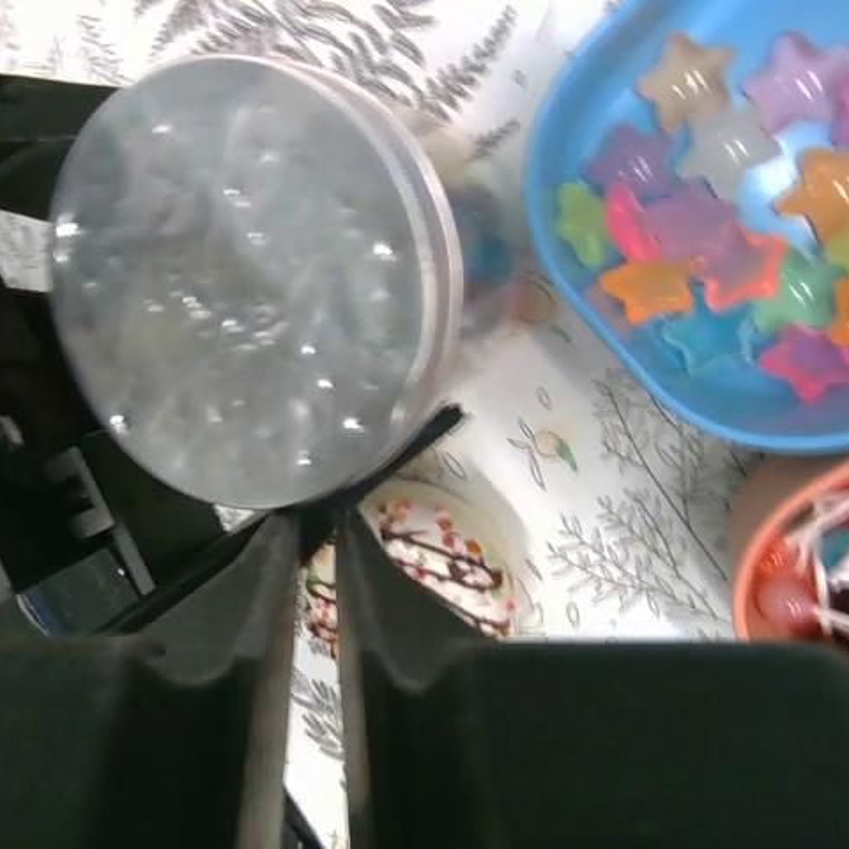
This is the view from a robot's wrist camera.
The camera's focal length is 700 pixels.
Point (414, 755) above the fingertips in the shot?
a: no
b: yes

a

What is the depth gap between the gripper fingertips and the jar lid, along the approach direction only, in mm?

19 millimeters

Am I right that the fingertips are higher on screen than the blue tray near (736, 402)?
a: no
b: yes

a

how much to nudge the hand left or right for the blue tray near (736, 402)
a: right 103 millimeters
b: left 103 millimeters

a

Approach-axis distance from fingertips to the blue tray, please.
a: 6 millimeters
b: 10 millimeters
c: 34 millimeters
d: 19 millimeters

c

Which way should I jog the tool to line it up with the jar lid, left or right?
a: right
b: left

b

